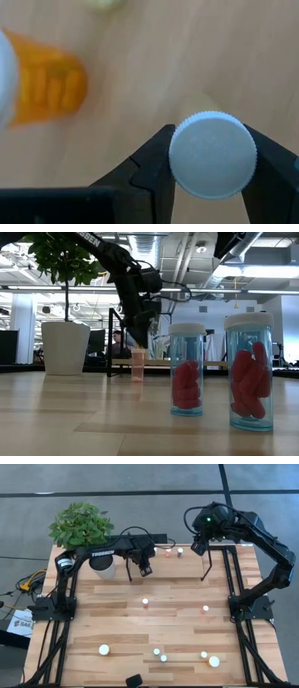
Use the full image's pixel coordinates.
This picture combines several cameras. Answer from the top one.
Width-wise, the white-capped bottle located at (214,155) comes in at 3 cm.
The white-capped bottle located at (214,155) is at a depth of 8 cm.
